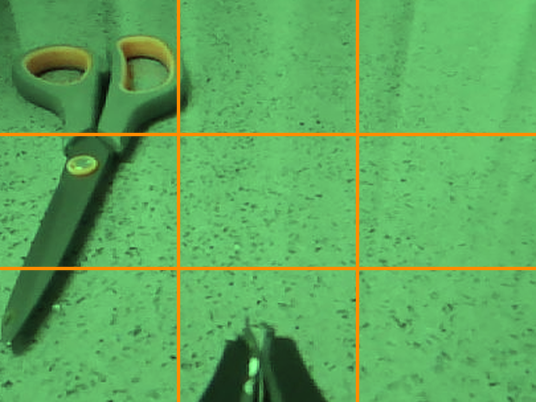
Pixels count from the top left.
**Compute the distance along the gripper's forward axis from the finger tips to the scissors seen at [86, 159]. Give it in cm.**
The axial distance from the jaws to the scissors seen at [86, 159] is 9.7 centimeters.

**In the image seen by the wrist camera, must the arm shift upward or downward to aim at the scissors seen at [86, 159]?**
To aim directly at the scissors seen at [86, 159], the end effector must shift, in its own camera frame, up.

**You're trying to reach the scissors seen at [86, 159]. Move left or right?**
In the photo, the scissors seen at [86, 159] is found to the left of the gripper.

